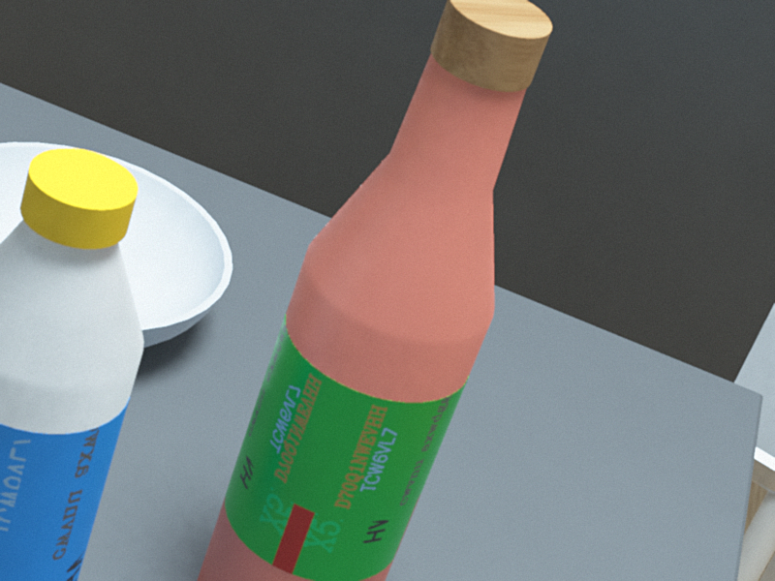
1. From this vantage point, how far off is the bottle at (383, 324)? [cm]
52.5 cm.
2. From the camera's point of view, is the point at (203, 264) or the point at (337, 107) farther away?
The point at (337, 107).
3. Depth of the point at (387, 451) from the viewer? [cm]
55.0 cm.
